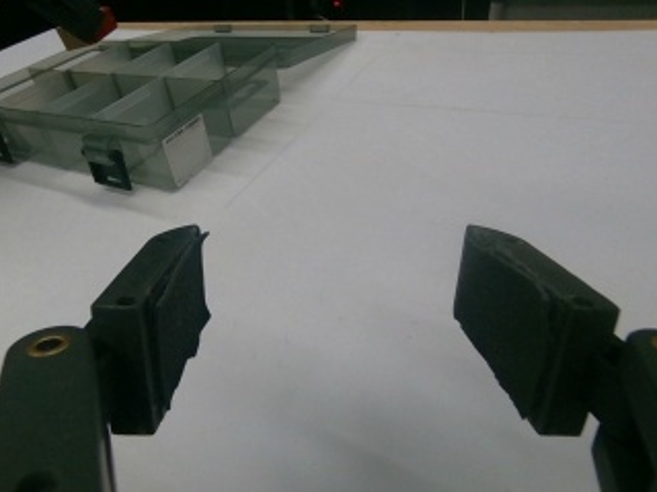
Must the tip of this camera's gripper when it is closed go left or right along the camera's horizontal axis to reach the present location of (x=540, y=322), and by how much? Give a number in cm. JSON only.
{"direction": "right", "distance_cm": 3.5}

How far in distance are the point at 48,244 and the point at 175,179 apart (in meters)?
0.074

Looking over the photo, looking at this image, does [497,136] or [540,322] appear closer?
[540,322]

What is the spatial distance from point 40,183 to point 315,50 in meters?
0.247

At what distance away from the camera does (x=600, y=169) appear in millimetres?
230

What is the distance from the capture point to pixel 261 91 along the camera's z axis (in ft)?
0.970

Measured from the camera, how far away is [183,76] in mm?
293

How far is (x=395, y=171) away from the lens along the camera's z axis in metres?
0.243

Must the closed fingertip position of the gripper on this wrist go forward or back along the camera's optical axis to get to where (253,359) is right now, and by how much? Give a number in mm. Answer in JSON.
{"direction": "forward", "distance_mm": 46}

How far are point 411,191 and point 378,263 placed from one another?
55 mm

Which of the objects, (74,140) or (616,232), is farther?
(74,140)

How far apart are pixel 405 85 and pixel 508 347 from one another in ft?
0.914

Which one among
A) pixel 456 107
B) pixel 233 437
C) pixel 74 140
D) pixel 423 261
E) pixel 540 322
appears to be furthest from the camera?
pixel 456 107

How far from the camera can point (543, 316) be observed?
0.076 meters

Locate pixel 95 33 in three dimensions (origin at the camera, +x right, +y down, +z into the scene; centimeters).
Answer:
(-14.8, -13.6, 27.2)

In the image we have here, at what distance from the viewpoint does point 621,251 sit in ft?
0.611

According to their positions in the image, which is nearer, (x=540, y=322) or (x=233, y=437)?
(x=540, y=322)

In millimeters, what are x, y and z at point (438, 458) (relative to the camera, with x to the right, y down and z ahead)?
(31, 60, 129)

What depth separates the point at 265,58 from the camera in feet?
0.949

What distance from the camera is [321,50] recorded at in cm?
39.2

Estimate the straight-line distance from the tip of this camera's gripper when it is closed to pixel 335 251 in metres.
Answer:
0.086

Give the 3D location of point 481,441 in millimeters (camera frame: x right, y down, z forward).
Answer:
(44, 57, 132)

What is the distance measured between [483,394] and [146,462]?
0.349 ft

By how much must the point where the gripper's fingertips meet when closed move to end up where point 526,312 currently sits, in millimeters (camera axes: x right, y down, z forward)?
(34, 5, -32)

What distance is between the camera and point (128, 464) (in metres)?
0.132

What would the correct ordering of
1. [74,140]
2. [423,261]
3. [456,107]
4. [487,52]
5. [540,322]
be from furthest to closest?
[487,52]
[456,107]
[74,140]
[423,261]
[540,322]

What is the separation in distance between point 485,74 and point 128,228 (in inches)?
10.49
